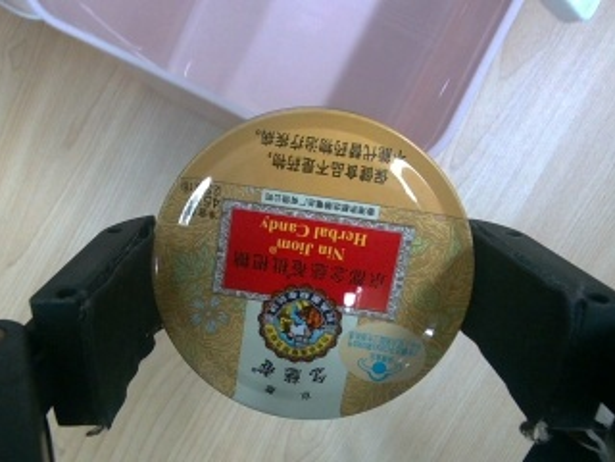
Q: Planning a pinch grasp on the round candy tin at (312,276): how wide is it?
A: 6.7 centimeters.
